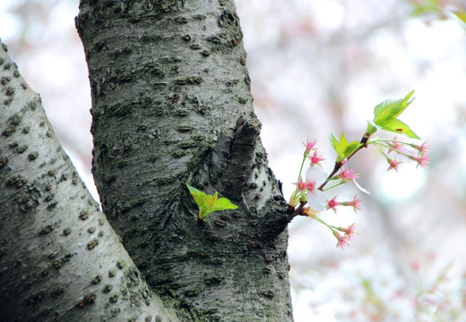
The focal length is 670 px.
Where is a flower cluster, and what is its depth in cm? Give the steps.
Location: (345, 174)
Opposite edges: (288, 219), (413, 92)
Apparent span = √((413 − 288)² + (219 − 92)²) = 178 px
True span ≈ 13.7 cm
Depth = focal length × true span ÷ apparent span = 670 × 13.7 ÷ 178 = 51.6 cm
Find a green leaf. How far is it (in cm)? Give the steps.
Location: (209, 202)
Opposite edges: (189, 191), (236, 208)
Apparent span = √((236 − 189)² + (208 − 191)²) = 50 px
True span ≈ 3.6 cm
Depth = focal length × true span ÷ apparent span = 670 × 3.6 ÷ 50 = 48.2 cm
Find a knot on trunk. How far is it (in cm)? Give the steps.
Location: (236, 157)
Opposite edges: (224, 194), (253, 114)
Apparent span = √((253 − 224)² + (194 − 114)²) = 85 px
True span ≈ 6.2 cm
Depth = focal length × true span ÷ apparent span = 670 × 6.2 ÷ 85 = 48.9 cm
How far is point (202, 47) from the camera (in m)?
0.57
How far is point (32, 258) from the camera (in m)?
0.42
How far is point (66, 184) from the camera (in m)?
0.44
